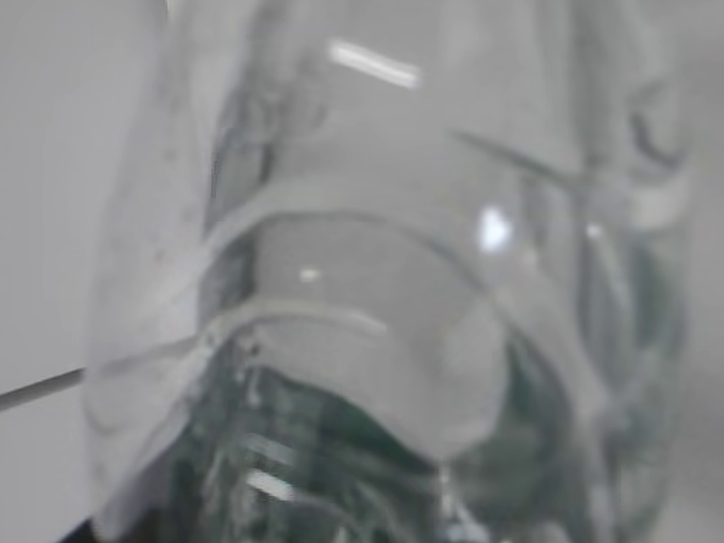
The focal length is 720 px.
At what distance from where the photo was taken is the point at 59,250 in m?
0.344

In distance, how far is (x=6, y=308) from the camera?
0.330 metres

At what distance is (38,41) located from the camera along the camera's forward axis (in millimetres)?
339

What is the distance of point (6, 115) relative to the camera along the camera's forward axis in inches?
12.97

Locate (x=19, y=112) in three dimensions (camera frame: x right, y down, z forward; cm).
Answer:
(-15.9, -7.4, 33.3)

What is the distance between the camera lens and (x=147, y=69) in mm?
372

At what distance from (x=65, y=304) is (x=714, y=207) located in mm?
282

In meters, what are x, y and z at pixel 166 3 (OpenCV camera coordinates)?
(-0.103, -0.141, 0.379)

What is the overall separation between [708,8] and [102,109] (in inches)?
10.92

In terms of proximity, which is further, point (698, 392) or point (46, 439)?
point (46, 439)

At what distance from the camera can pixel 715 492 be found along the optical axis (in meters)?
0.213

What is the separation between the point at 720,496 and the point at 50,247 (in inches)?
11.51

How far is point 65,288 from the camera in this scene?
1.136 ft

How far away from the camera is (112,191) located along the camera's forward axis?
14.11 inches

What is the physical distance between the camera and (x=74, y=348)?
35.0cm

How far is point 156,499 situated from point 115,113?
1.013 feet

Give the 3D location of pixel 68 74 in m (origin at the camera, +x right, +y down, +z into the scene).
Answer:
(-0.142, -0.096, 0.347)

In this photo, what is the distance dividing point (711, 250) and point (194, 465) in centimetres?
15.5

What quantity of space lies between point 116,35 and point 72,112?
0.047m
